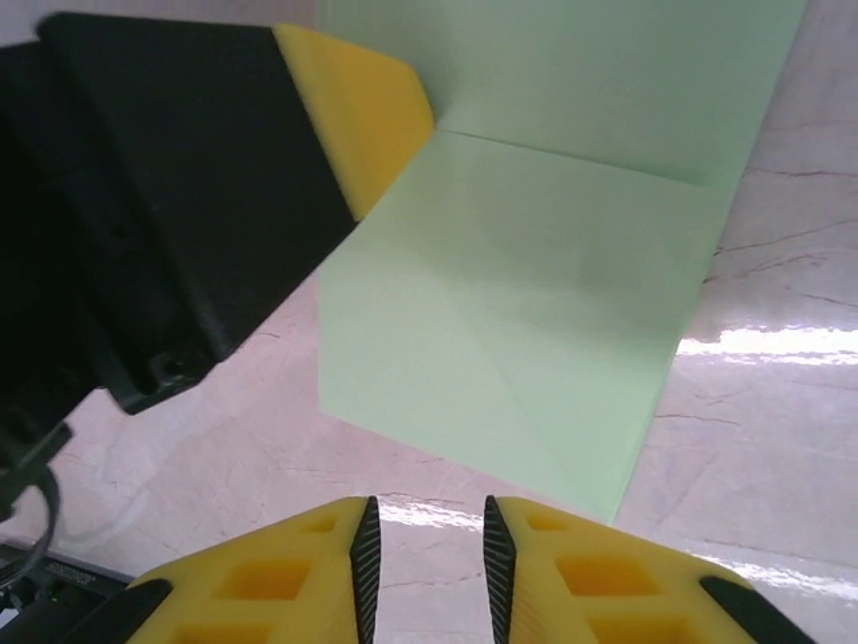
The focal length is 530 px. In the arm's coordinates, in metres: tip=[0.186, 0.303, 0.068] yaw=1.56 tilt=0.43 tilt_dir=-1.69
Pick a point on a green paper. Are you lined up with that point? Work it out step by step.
Green paper: pixel (507, 302)
Going straight down, the gripper lands at: (521, 371)
Offset right in the image ≈ -0.004 m
Offset up in the image ≈ 0.020 m
Image right, in the arm's axes = (cos(yaw), sin(yaw)) = (cos(1.56), sin(1.56)) = (0.011, 1.000)
Image up, in the arm's axes = (-sin(yaw), cos(yaw)) = (-1.000, 0.011)
Move = offset right * image right + offset up * image up = -0.004 * (0.011, 1.000) + 0.020 * (-1.000, 0.011) = (-0.020, -0.004) m
Goal = tip + move = (0.186, 0.303) + (-0.020, -0.004) = (0.166, 0.299) m
Length of the move = sqrt((-0.020)^2 + (-0.004)^2) = 0.02040 m
Lined up (within 0.02 m)? 0.02040 >= 0.02, so no
